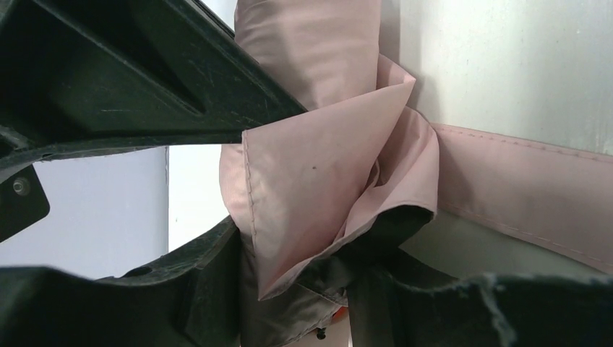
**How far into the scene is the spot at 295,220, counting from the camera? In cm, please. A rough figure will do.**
approx. 10 cm

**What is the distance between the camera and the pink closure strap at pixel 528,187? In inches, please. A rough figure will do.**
approx. 4 in

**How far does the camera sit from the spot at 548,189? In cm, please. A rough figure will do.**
approx. 9 cm

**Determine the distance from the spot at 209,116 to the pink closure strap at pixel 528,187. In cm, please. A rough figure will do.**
approx. 10 cm

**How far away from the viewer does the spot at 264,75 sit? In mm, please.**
approx. 102 mm

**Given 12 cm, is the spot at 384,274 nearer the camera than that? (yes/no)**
yes

